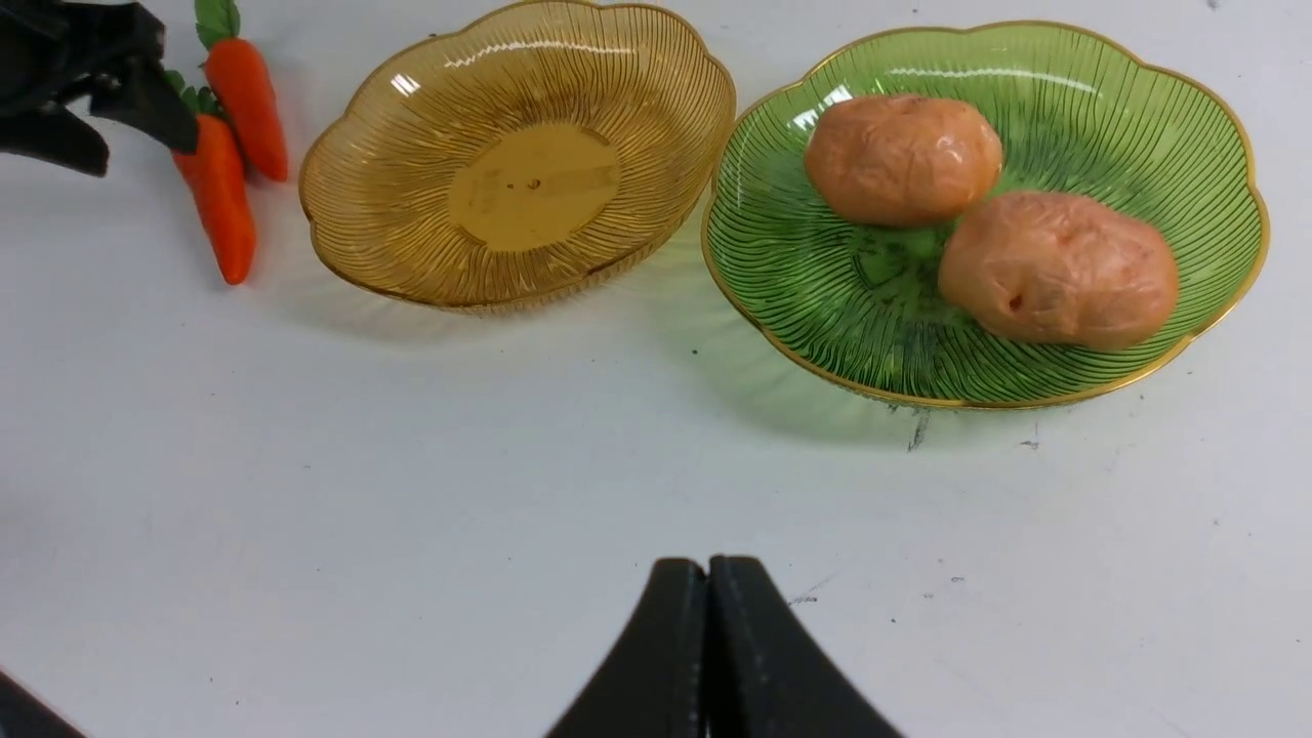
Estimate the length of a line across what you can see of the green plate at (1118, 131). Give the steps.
True span ~ 24.6 cm
Opposite edges: (702, 235), (1261, 199)
Apparent span = sqrt((1261 - 702)**2 + (235 - 199)**2) = 560 px
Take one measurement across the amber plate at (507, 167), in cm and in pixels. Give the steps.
True span ~ 24.2 cm
Opposite edges: (313, 243), (727, 72)
Apparent span = sqrt((727 - 313)**2 + (243 - 72)**2) = 448 px
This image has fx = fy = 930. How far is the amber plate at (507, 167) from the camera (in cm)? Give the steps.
Distance from the camera = focal length * true span / apparent span = 930 * 24.2 / 448 = 50.2 cm
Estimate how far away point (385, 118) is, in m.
0.534
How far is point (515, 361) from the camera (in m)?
0.479
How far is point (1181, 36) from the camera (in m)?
0.526
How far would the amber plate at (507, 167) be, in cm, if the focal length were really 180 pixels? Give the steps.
Distance from the camera = focal length * true span / apparent span = 180 * 24.2 / 448 = 9.7 cm
